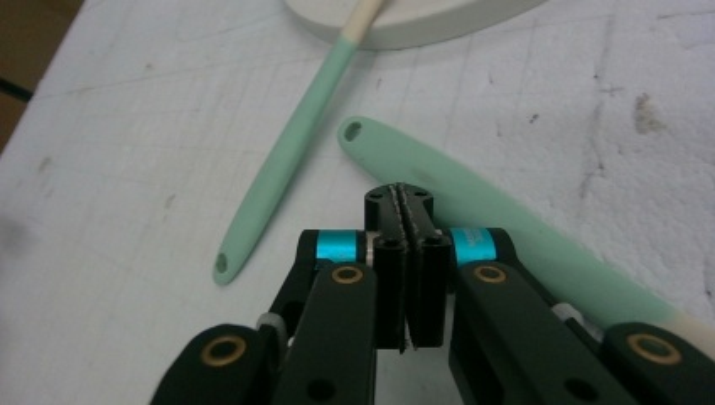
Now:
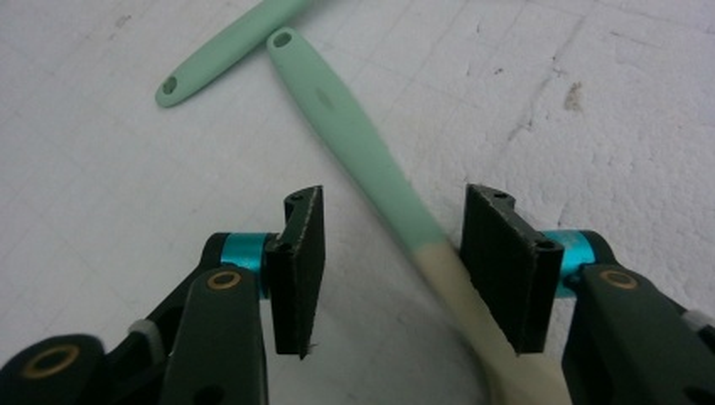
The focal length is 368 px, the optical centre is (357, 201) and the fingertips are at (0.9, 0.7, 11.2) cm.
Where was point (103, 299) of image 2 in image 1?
out of view
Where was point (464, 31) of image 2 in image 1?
[476, 88]
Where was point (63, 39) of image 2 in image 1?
[131, 234]
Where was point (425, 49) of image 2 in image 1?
[442, 125]
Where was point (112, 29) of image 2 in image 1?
[163, 212]
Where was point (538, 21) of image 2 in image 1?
[557, 43]
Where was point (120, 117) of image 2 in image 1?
[184, 295]
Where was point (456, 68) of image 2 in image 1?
[483, 133]
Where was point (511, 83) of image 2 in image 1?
[555, 127]
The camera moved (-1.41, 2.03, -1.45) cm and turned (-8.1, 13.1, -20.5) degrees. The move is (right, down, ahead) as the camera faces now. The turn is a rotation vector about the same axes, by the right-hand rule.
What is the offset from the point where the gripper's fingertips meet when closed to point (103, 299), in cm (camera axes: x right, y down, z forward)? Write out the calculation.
Match in image 1: out of view, so can't triangulate
Depth ~ 12.2 cm
Right of the camera = (x - centre x) * depth / focal length = (103 - 357) * 12.2 / 368 = -8.4 cm
Down from the camera = (y - centre y) * depth / focal length = (299 - 201) * 12.2 / 368 = 3.2 cm
From the fingertips = (right, down, depth) - fingertips = (-8.4, 3.2, 12.2) - (0.9, 0.7, 11.2) = (-9.3, 2.5, 1.0) cm
If I closed now, would that point be between the fingertips? no
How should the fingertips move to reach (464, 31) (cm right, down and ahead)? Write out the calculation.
Match in image 1: (476, 88)
Lens distortion: small
Corrected for the turn = (476, 88) rotated by (8.1, -13.1, 20.5) degrees = (433, 72)
Parallax in y = 72 - 31 = 41 px
Pixels from centre = 72 - 201 = -129 px
Depth = (focal length * move down - pixels from centre * move ahead) / parallax = (368 * 2.03 - (-129) * (-1.45)) / 41 = (747.04 - 187.05) / 41 = 559.99 / 41 = 13.7 cm
Right of the camera = (x - centre x) * depth / focal length = (464 - 357) * 13.7 / 368 = 4.0 cm
Down from the camera = (y - centre y) * depth / focal length = (31 - 201) * 13.7 / 368 = -6.3 cm
From the fingertips = (right, down, depth) - fingertips = (4.0, -6.3, 13.7) - (0.9, 0.7, 11.2) = (3.1, -7.0, 2.5) cm
If I closed now, would that point be between the fingertips? no
